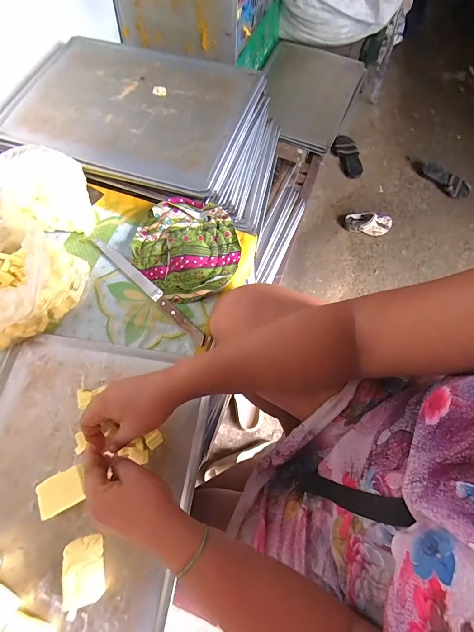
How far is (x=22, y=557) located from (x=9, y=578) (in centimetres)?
2.3

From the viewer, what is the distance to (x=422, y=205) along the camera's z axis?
4.553 feet

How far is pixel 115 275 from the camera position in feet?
1.73

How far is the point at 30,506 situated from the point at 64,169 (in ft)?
1.77

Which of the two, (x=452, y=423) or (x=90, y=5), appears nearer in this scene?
(x=452, y=423)

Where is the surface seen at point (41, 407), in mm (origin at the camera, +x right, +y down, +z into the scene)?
(-288, 135, 463)

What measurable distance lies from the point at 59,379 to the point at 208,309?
24.9 cm

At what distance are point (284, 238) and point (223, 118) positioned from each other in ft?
1.20

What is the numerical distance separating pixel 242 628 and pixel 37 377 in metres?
0.41

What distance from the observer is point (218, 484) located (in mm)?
639

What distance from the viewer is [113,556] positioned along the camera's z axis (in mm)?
401

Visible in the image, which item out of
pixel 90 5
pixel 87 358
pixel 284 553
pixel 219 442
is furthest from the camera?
pixel 219 442

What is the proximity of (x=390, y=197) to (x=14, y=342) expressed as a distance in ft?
5.12

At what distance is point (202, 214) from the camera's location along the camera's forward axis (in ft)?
1.78

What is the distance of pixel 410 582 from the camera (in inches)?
8.74

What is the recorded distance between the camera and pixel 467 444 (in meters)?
0.23

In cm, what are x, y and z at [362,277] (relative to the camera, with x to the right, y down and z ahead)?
(55.9, -17.3, 132.4)

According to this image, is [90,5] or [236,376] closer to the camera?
[236,376]

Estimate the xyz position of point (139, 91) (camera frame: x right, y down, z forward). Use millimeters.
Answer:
(-204, -471, 633)

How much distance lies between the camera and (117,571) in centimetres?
39.5

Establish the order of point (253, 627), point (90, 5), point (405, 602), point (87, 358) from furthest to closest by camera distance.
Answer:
point (90, 5) > point (87, 358) > point (253, 627) > point (405, 602)

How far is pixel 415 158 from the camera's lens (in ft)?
5.54

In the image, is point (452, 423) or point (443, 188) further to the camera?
point (443, 188)
